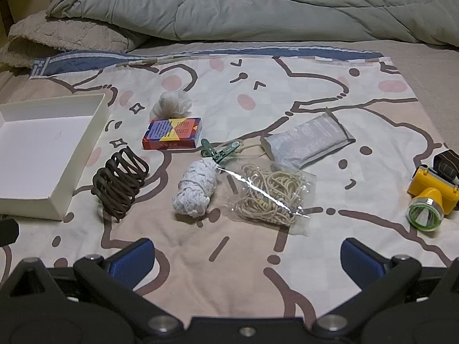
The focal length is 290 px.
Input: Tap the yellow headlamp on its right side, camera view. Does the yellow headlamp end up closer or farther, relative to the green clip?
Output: Closer
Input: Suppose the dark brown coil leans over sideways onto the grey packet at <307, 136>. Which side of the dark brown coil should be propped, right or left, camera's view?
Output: Right
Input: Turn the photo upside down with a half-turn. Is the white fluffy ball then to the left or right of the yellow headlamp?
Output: Right
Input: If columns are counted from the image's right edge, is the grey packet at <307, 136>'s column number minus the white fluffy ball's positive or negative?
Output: Negative
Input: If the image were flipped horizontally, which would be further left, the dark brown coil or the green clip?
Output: The green clip
